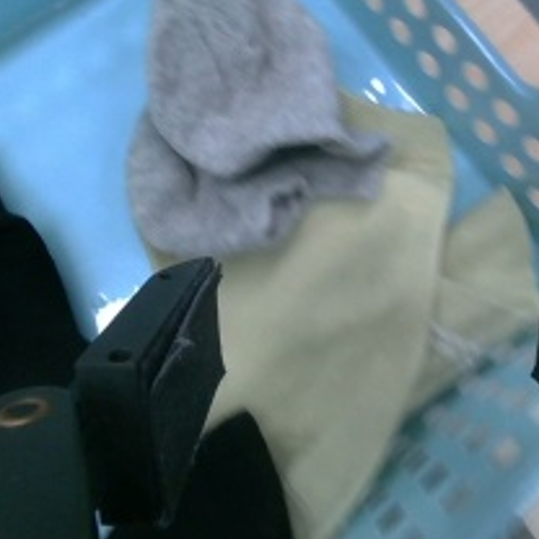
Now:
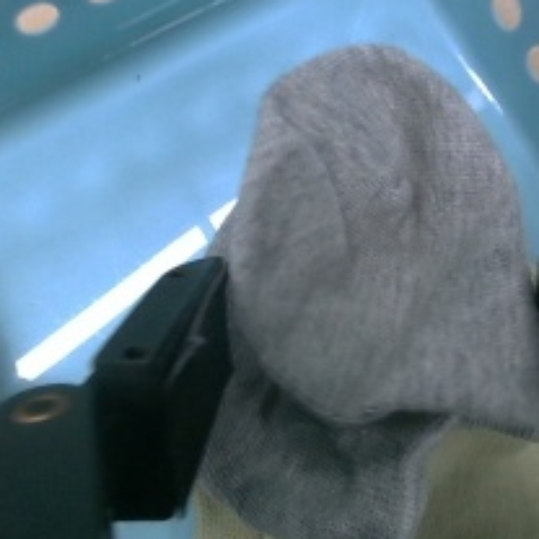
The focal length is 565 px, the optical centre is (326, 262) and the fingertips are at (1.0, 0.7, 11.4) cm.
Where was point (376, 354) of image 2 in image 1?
[245, 139]
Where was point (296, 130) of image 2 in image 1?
[177, 12]
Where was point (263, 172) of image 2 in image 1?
[158, 33]
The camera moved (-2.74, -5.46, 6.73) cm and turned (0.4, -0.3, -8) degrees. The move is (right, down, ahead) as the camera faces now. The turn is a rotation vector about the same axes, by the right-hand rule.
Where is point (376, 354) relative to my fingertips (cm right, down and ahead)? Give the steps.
Same point in image 1: (245, 139)
Lens distortion: small
With the camera's turn undone = (245, 139) rotated by (-0.4, 0.3, 8) degrees = (266, 133)
Disparity in y = 133 - 354 = -221 px
Pixels from centre = 133 - 262 = -129 px
Depth = (focal length * move down - pixels from centre * move ahead) / disparity = (565 * (-5.46) - (-129) * 6.73) / (-221) = (-3084.9 - (-868.17)) / (-221) = -2216.73 / (-221) = 10.0 cm
Right of the camera = (x - centre x) * depth / focal length = (376 - 326) * 10.0 / 565 = 0.9 cm
Down from the camera = (y - centre y) * depth / focal length = (354 - 262) * 10.0 / 565 = 1.6 cm
Offset = (right, down, depth) - fingertips = (0.9, 1.6, 10.0) - (1.0, 0.7, 11.4) = (-0.1, 0.9, -1.4) cm
Would the fingertips close on that exact spot? yes
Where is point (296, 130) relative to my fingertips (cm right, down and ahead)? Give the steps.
Same point in image 1: (177, 12)
Lens distortion: small
With the camera's turn undone = (177, 12) rotated by (-0.4, 0.3, 8) degrees = (216, -1)
Disparity in y = -1 - 130 = -131 px
Pixels from centre = -1 - 262 = -263 px
Depth = (focal length * move down - pixels from centre * move ahead) / disparity = (565 * (-5.46) - (-263) * 6.73) / (-131) = (-3084.9 - (-1769.99)) / (-131) = -1314.91 / (-131) = 10.0 cm
Right of the camera = (x - centre x) * depth / focal length = (296 - 326) * 10.0 / 565 = -0.5 cm
Down from the camera = (y - centre y) * depth / focal length = (130 - 262) * 10.0 / 565 = -2.3 cm
Offset = (right, down, depth) - fingertips = (-0.5, -2.3, 10.0) - (1.0, 0.7, 11.4) = (-1.5, -3.0, -1.4) cm
Would the fingertips close on that exact spot? no
